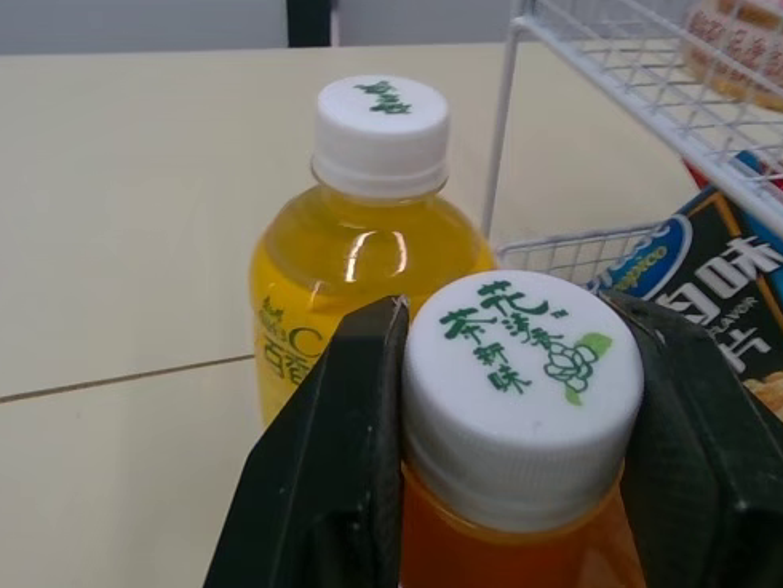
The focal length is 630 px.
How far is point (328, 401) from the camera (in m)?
0.067
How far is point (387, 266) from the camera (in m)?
0.139
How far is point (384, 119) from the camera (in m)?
0.127
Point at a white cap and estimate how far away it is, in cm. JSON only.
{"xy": [521, 368], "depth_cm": 7.7}
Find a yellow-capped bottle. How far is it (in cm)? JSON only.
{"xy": [369, 235], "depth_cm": 13.9}
